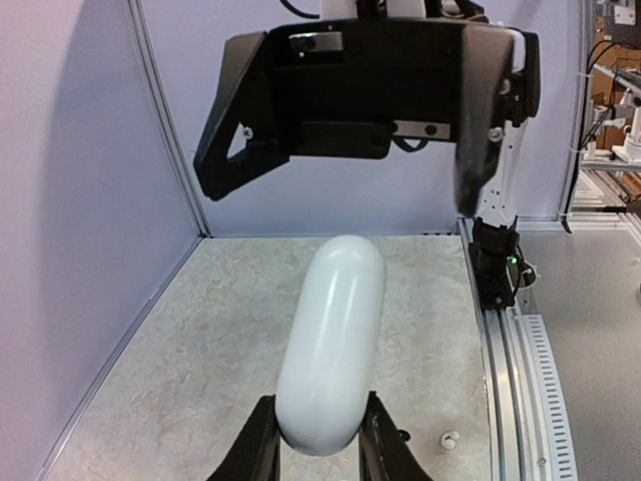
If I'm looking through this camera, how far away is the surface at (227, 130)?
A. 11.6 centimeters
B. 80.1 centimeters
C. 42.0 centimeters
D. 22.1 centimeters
A
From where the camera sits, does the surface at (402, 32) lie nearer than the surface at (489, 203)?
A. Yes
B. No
A
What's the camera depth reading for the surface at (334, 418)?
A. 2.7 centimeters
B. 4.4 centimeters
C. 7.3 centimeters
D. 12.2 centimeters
C
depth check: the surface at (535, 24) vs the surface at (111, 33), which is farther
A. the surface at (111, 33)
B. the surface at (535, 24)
A
